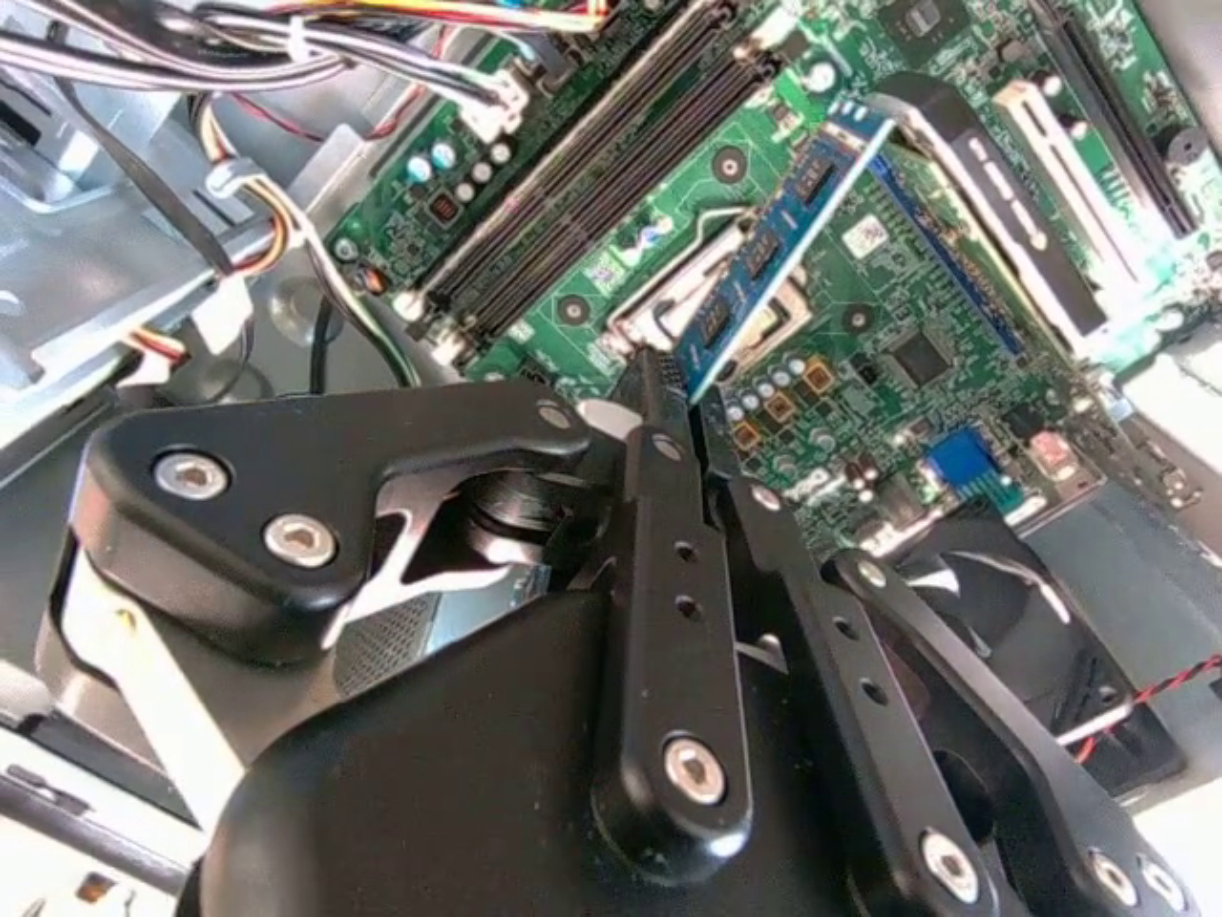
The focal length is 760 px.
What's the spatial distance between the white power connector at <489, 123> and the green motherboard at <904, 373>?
The white power connector at <489, 123> and the green motherboard at <904, 373> are 7.1 in apart.

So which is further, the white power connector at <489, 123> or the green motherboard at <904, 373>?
Of the pair the white power connector at <489, 123> and the green motherboard at <904, 373>, the one farther out is the green motherboard.

